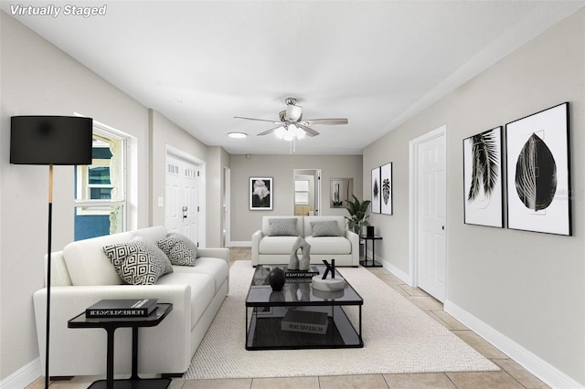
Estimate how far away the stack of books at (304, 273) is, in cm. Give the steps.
Endpoints: (285, 275), (319, 271)
Actual span ≈ 35.2 cm
Apparent span = √((319 - 285)² + (275 - 271)²) = 34 px
Focal length ≈ 340 px
Depth = focal length · actual span / apparent span = 340 · 35.2 / 34 = 352.0 cm
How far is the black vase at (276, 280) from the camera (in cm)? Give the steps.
Endpoints: (276, 267), (276, 291)
Actual span ≈ 21.7 cm
Apparent span = 291 - 267 = 24 px
Depth = focal length · actual span / apparent span = 340 · 21.7 / 24 = 307.4 cm
